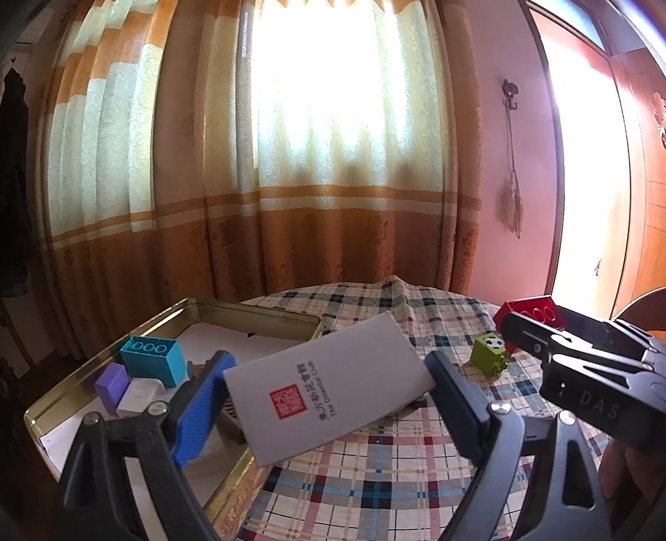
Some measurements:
Hey, which is nearer the camera, the teal brick at pixel (153, 358) or the grey card box at pixel (323, 384)? -> The grey card box.
If you measured straight from the small white box at pixel (140, 395) to the grey card box at pixel (323, 384) with a ruler, what would you get in centimetres? -> 19.8 cm.
What is the distance between the camera and the gold tin at pixel (259, 317) in centimetres? -> 31.4 cm.
What distance separates the small white box at pixel (140, 395) from the camera in centimetres? -> 17.0 cm.
Say which is more distant from the camera: the spot at pixel (204, 296) or the green cube at pixel (489, 354). -> The spot at pixel (204, 296).
Out of the spot at pixel (351, 339) and the purple block at pixel (112, 386), which is closer in? -> The spot at pixel (351, 339).
